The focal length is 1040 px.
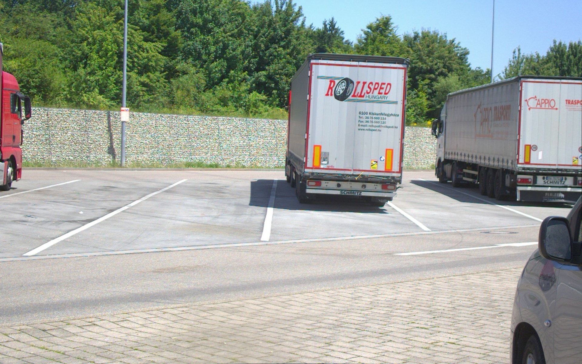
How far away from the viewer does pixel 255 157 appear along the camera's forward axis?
54268 millimetres

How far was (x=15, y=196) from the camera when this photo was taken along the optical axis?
27.2 metres

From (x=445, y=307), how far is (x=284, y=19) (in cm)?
5217

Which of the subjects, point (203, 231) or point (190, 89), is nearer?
point (203, 231)

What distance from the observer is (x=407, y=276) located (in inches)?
520

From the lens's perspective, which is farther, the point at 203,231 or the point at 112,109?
the point at 112,109

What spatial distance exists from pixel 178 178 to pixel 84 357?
32.8m

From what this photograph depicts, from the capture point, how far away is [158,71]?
53.0 meters

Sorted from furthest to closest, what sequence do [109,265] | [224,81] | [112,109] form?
[224,81], [112,109], [109,265]

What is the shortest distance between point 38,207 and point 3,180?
4.46 meters

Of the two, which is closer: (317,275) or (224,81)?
(317,275)

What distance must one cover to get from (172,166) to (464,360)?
137ft

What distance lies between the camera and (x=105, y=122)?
48029mm

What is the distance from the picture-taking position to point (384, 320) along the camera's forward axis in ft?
29.4

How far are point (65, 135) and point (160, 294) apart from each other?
3635cm

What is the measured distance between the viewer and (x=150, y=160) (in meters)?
49.4

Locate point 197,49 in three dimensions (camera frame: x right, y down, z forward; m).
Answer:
(-4.93, -6.88, 56.09)

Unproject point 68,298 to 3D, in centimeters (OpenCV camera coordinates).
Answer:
(-228, 123, 1075)

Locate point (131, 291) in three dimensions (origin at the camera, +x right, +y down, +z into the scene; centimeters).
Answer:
(-172, 123, 1137)

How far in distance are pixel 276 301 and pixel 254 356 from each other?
2.50 meters

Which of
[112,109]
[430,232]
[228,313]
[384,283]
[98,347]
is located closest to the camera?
[98,347]

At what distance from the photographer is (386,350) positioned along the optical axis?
7705 mm

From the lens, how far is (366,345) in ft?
26.1
